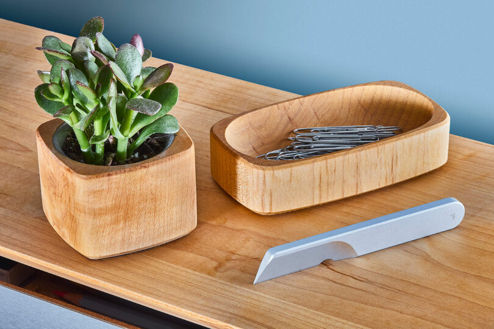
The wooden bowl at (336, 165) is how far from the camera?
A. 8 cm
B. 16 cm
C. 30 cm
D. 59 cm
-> D
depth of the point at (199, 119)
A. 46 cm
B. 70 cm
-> B
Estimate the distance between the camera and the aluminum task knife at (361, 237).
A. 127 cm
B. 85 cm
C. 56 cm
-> C
